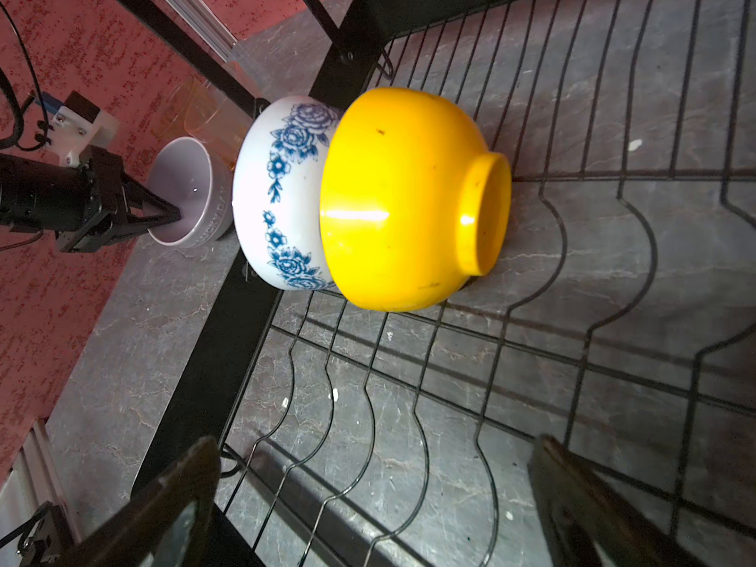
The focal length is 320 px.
In gripper terms, how much left/right and up/down until the tool tip points at the white bowl located at (288, 136)?
=> 3.9 centimeters to the left; 7.3 centimeters up.
In gripper terms, how much left/right and up/down until the tool tip points at the yellow bowl located at (415, 199)?
=> 1.9 centimeters to the right; 5.7 centimeters up.
What forward advance puts the fingertips level with the white bowl located at (288, 136)?
=> 11.5 centimeters.
What's the approach distance from the fingertips to the yellow bowl located at (415, 199)?
=> 5.9 centimeters.
